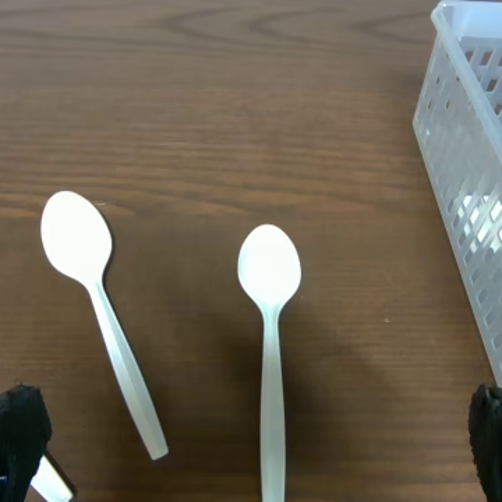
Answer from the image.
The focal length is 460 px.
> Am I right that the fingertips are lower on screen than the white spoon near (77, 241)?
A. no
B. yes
B.
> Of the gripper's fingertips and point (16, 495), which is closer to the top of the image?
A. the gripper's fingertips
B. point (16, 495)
A.
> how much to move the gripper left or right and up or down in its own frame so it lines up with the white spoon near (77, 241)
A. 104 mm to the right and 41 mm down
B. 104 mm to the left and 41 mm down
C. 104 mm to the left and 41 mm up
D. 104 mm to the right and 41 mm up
B.
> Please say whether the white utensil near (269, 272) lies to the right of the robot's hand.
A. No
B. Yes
B.
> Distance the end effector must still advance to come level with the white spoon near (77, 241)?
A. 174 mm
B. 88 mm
A.
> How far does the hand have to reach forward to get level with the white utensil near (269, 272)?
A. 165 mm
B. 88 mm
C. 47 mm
A.
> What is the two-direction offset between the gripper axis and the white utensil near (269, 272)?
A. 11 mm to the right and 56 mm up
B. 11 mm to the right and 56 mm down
B.
